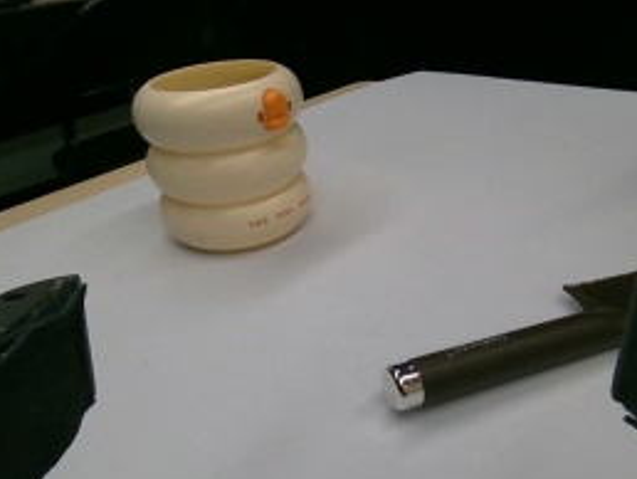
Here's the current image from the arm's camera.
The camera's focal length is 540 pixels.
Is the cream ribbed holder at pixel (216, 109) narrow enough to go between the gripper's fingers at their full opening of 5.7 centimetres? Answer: nope
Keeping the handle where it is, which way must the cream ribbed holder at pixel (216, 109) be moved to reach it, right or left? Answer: right
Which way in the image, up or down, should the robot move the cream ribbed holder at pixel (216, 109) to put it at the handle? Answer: down
